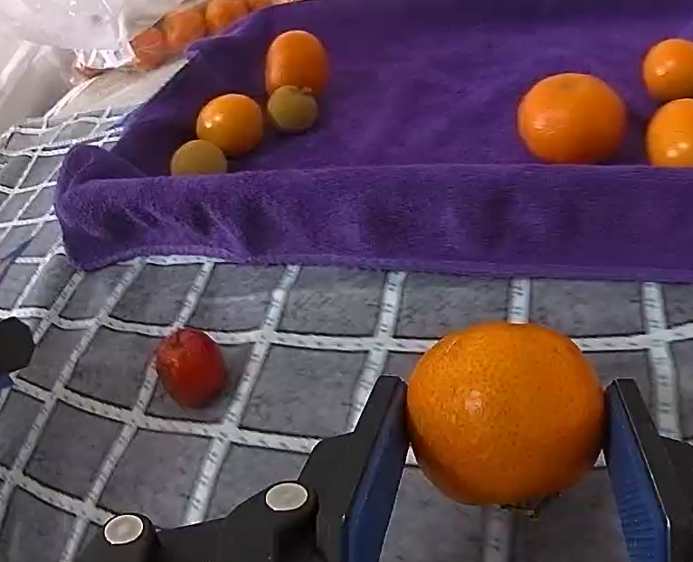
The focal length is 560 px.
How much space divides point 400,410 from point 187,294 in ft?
0.449

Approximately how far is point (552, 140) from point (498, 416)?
129 millimetres

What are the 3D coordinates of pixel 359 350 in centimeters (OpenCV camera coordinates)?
(0.4, 2.2, 17.5)

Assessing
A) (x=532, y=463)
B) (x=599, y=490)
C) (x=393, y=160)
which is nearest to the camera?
(x=532, y=463)

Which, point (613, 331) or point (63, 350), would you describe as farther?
point (63, 350)

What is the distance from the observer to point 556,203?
152mm

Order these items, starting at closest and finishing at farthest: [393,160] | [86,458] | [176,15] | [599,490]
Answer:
[599,490], [86,458], [393,160], [176,15]

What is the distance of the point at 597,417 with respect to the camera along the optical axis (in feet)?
0.314

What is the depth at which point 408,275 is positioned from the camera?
0.616 feet

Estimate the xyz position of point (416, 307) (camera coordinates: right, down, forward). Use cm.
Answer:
(2.3, 0.9, 17.9)

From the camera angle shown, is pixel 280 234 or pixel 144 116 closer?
pixel 280 234

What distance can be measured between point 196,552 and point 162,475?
0.302 ft

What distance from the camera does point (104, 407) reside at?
0.189m

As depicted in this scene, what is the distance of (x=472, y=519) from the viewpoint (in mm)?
124

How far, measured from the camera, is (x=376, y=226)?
18.2cm

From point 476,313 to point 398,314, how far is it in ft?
0.083

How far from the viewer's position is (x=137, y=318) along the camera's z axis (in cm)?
21.8

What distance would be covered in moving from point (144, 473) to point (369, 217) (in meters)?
0.111

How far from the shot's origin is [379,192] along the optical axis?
175 mm

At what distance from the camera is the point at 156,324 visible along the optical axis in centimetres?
21.3

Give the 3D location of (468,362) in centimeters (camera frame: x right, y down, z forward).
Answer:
(2.3, 1.6, 10.3)

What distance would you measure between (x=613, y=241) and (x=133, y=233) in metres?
0.196

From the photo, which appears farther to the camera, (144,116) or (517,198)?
(144,116)
